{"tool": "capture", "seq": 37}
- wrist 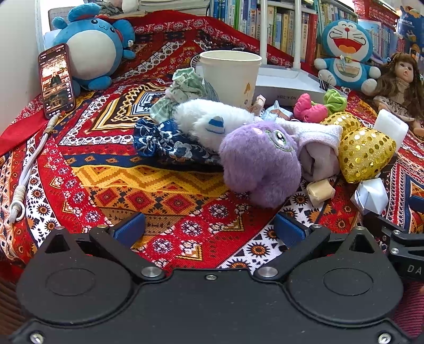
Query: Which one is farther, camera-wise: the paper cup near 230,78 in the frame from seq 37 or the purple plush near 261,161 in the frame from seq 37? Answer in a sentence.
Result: Of the paper cup near 230,78 in the frame from seq 37 and the purple plush near 261,161 in the frame from seq 37, the more distant from the viewpoint is the paper cup.
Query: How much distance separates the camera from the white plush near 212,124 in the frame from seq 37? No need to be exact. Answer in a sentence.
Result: From the lens, the white plush near 212,124 in the frame from seq 37 is about 16 cm away.
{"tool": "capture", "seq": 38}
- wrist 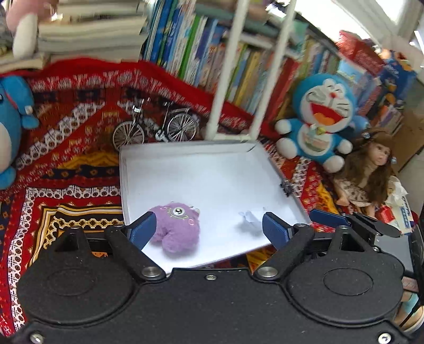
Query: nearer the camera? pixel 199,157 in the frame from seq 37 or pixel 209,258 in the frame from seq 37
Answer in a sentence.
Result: Pixel 199,157 in the frame from seq 37 and pixel 209,258 in the frame from seq 37 differ in depth, and the closer of them is pixel 209,258 in the frame from seq 37.
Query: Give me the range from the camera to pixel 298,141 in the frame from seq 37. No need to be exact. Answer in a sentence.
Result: The range from the camera to pixel 298,141 in the frame from seq 37 is 17 cm.
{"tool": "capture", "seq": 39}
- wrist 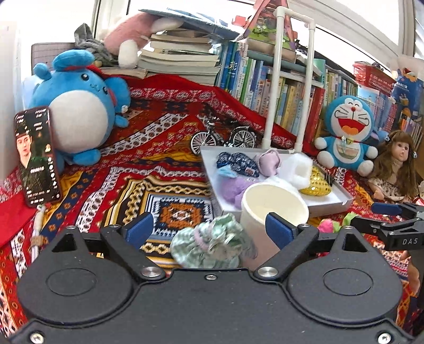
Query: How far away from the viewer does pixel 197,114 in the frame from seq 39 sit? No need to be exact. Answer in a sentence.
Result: Looking through the camera, pixel 197,114 in the frame from seq 39 is about 48 cm away.
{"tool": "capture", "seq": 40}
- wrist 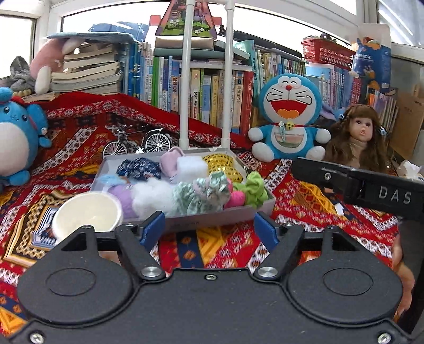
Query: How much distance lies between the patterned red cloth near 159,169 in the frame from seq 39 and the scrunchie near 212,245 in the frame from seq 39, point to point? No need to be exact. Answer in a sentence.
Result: The vector from the patterned red cloth near 159,169 in the frame from seq 39 to the scrunchie near 212,245 in the frame from seq 39 has a length of 24 cm.
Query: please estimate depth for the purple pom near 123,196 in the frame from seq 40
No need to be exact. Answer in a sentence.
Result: The depth of the purple pom near 123,196 in the frame from seq 40 is 29 cm.
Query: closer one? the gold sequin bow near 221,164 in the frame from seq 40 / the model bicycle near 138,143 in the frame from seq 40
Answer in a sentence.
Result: In the comparison between the gold sequin bow near 221,164 in the frame from seq 40 and the model bicycle near 138,143 in the frame from seq 40, the closer to the camera is the gold sequin bow.
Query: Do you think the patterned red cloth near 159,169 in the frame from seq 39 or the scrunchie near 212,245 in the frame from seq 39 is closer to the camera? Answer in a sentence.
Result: Of the patterned red cloth near 159,169 in the frame from seq 39 and the scrunchie near 212,245 in the frame from seq 39, the one in front from the camera's view is the scrunchie.
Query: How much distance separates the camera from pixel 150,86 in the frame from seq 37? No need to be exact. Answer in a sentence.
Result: Pixel 150,86 in the frame from seq 37 sits 39 cm from the camera.
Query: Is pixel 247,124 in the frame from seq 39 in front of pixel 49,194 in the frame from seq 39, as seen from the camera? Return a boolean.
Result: False
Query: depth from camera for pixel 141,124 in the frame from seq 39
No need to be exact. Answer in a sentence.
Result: Pixel 141,124 in the frame from seq 39 sits 47 cm from the camera.
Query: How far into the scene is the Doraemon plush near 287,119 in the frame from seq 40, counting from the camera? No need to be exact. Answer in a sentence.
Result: The camera is separated from the Doraemon plush near 287,119 in the frame from seq 40 by 47 cm.
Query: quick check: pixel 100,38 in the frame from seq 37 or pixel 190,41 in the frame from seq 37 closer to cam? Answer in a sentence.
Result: Of pixel 100,38 in the frame from seq 37 and pixel 190,41 in the frame from seq 37, the camera is closer to pixel 100,38 in the frame from seq 37.
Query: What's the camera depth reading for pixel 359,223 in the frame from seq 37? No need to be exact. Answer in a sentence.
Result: Pixel 359,223 in the frame from seq 37 is at a depth of 15 cm.
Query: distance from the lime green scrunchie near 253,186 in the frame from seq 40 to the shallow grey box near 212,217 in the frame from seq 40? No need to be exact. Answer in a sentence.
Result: The shallow grey box near 212,217 in the frame from seq 40 lies at a distance from the lime green scrunchie near 253,186 in the frame from seq 40 of about 8 cm.
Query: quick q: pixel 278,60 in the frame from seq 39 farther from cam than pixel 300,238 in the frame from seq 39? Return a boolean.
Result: True
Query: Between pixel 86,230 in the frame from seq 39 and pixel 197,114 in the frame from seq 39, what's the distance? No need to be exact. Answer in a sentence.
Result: The Euclidean distance from pixel 86,230 in the frame from seq 39 to pixel 197,114 in the frame from seq 39 measures 36 cm.
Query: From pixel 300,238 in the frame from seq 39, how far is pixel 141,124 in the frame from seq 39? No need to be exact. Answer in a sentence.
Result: Pixel 300,238 in the frame from seq 39 and pixel 141,124 in the frame from seq 39 are 47 cm apart.
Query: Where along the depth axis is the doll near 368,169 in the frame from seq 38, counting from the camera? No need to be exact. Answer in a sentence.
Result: The distance between the camera and the doll near 368,169 in the frame from seq 38 comes out to 42 cm.
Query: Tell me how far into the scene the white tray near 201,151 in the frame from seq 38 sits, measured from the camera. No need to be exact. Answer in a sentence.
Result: Relative to the camera, the white tray near 201,151 in the frame from seq 38 sits at a depth of 41 cm.
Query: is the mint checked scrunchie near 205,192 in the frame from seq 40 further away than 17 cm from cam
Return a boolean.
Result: True
